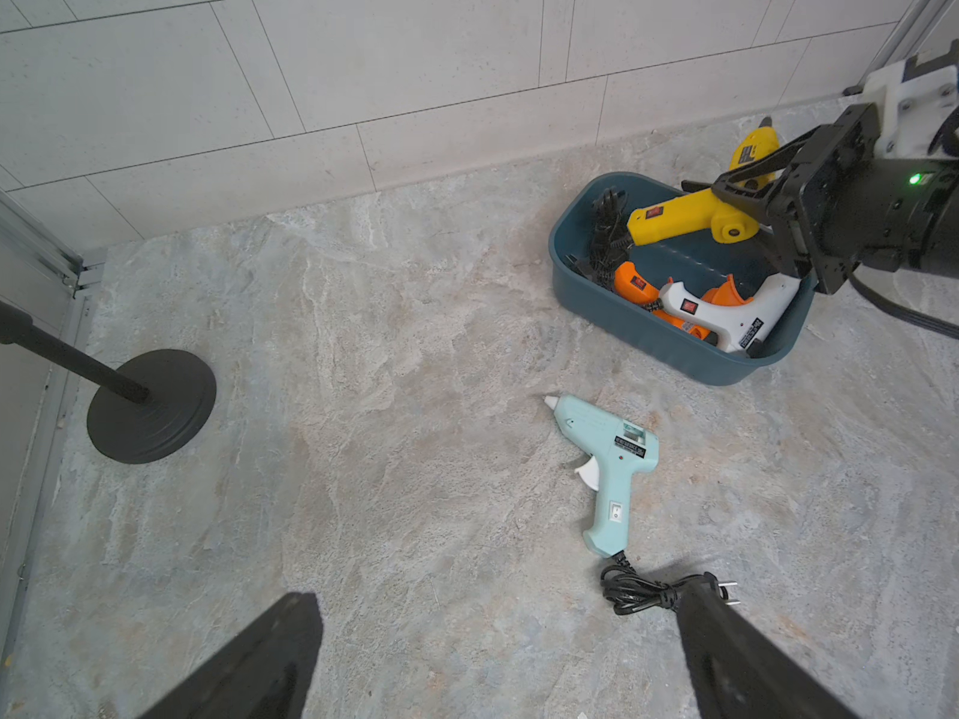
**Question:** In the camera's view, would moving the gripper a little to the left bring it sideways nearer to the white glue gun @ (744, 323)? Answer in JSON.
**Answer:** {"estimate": "no"}

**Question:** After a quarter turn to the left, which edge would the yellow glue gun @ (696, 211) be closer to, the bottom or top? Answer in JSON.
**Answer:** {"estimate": "top"}

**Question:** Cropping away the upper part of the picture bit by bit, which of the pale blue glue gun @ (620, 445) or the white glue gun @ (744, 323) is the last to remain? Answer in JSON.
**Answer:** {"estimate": "the pale blue glue gun"}

